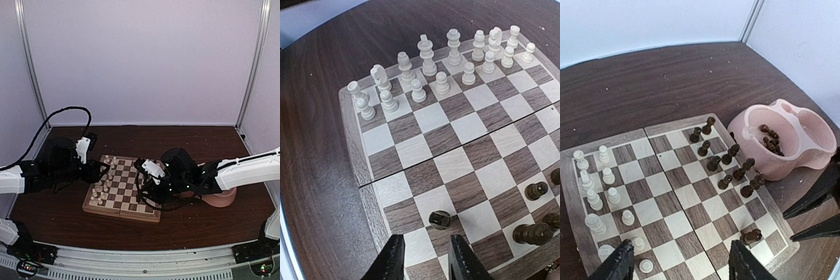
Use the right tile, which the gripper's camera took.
The left/right gap between the gripper fingers and the pink double bowl at (772,164) measures 15.4 cm to the right.
By my estimate, the pink double bowl at (772,164) is 31.5 cm from the camera.
